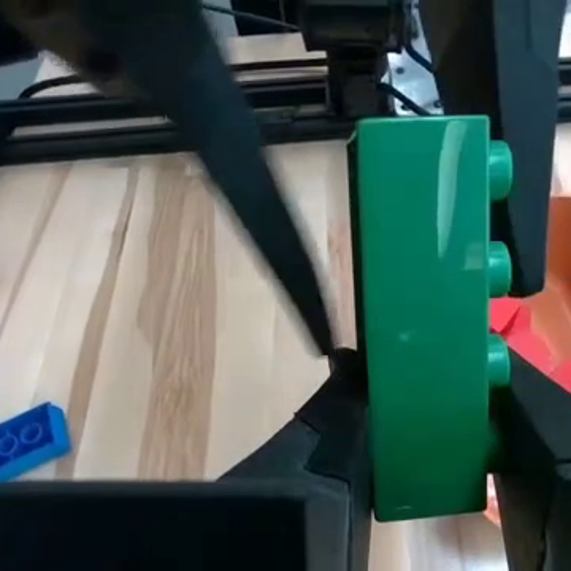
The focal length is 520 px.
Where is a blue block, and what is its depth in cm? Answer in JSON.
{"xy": [22, 443], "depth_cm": 33.9}
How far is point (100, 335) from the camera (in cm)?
40.2
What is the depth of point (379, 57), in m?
0.457
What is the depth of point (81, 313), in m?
0.413
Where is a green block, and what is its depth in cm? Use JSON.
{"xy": [430, 168], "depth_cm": 7.7}
